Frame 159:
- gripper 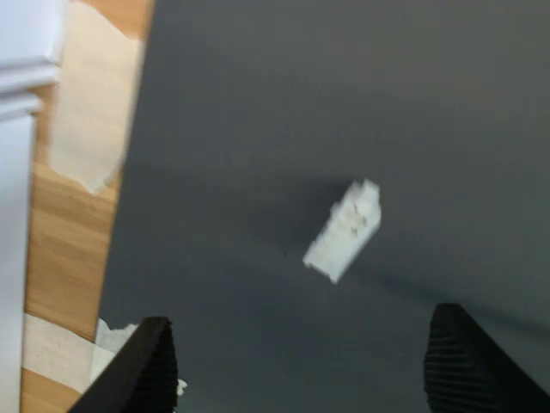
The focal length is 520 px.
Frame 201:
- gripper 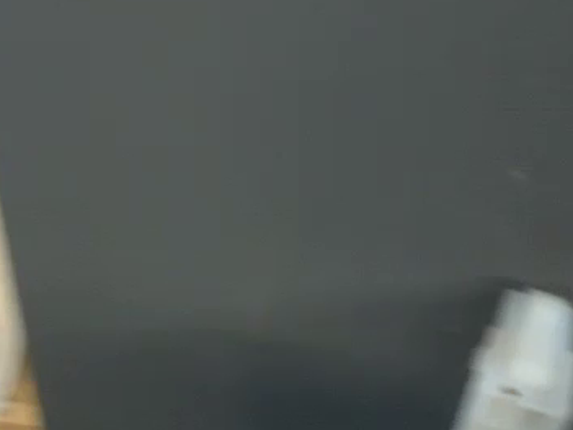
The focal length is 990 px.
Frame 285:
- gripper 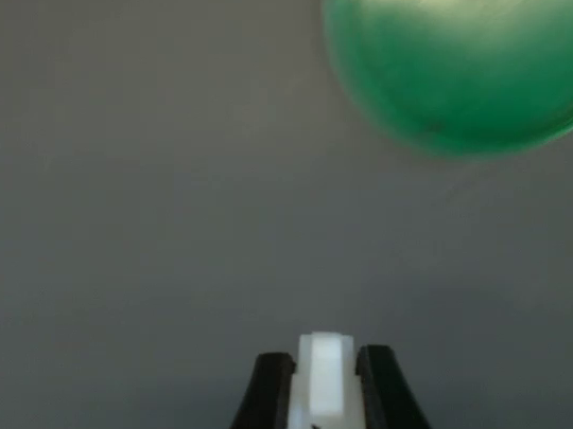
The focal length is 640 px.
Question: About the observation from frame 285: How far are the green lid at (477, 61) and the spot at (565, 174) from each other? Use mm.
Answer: about 42mm

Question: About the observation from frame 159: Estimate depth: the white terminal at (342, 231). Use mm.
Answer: about 174mm

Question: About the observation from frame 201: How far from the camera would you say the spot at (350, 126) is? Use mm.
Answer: about 140mm

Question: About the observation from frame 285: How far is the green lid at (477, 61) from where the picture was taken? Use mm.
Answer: about 184mm

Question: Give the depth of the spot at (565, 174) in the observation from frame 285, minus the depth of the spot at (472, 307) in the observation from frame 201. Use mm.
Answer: 41mm

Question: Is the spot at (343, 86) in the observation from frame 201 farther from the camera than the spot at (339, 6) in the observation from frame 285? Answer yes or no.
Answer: no

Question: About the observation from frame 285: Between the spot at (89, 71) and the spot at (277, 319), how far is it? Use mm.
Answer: about 104mm

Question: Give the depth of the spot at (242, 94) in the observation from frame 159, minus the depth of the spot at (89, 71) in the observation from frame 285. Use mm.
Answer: -31mm

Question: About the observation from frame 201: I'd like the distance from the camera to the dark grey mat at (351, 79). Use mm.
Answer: about 137mm

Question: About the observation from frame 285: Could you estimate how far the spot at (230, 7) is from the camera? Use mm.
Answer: about 200mm

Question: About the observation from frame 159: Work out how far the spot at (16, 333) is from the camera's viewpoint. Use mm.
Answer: about 235mm

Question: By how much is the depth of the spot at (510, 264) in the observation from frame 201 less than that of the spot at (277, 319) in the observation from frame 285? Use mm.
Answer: 79mm

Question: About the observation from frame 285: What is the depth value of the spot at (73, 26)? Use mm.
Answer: about 215mm

